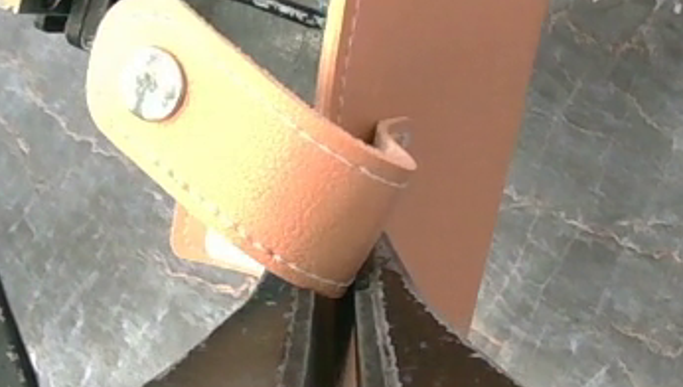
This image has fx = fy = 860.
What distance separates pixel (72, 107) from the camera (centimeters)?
47 cm
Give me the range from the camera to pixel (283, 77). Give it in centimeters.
20 cm
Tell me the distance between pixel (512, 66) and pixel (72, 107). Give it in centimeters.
38 cm
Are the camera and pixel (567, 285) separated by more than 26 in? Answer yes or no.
no
